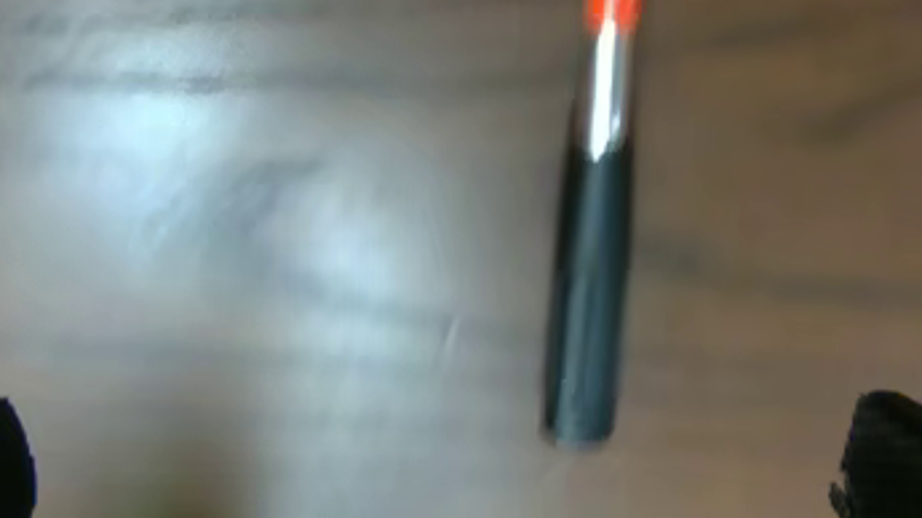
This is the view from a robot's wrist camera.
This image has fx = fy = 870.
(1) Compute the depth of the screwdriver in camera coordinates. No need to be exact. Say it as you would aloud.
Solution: eighteen centimetres
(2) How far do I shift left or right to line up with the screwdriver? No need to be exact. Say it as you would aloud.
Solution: three centimetres right
